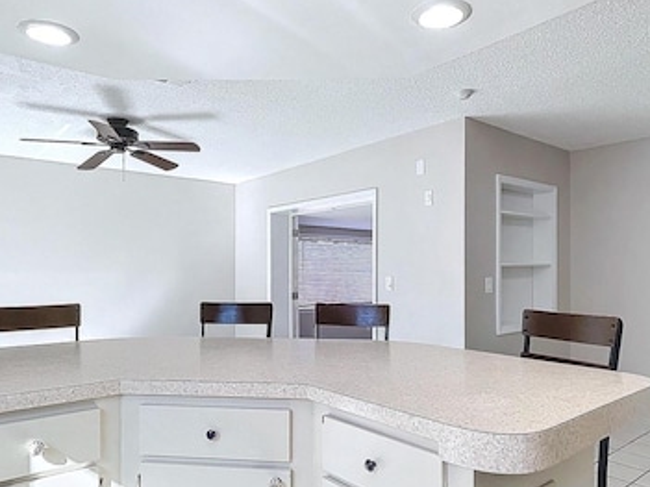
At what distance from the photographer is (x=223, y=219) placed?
6.45 meters

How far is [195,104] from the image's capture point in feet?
11.4

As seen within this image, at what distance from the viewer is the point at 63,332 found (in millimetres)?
5168

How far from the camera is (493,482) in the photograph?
108 centimetres

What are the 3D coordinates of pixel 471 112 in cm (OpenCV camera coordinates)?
(106, -95, 359)

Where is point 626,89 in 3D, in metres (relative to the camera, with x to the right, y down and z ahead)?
(1.94, -0.98, 3.18)

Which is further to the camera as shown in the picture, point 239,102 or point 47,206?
point 47,206

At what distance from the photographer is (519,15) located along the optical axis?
168cm

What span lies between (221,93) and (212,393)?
227cm

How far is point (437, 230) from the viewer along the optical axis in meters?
3.84

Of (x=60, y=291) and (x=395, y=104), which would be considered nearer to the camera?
(x=395, y=104)

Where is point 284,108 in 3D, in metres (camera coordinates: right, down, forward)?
(-0.29, -0.95, 3.50)

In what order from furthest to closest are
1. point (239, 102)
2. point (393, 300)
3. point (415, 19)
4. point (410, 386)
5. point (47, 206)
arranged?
point (47, 206) → point (393, 300) → point (239, 102) → point (415, 19) → point (410, 386)

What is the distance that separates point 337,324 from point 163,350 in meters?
0.91

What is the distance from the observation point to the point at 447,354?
1.95 m

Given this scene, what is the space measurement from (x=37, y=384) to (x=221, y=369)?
0.55 metres

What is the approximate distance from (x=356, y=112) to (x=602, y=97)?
1656mm

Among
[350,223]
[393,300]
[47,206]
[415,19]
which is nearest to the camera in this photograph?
[415,19]

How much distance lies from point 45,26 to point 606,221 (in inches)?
181

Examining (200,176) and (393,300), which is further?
(200,176)

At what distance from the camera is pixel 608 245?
14.9ft

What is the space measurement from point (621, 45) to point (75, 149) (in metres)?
4.53

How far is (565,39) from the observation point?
2.49 meters
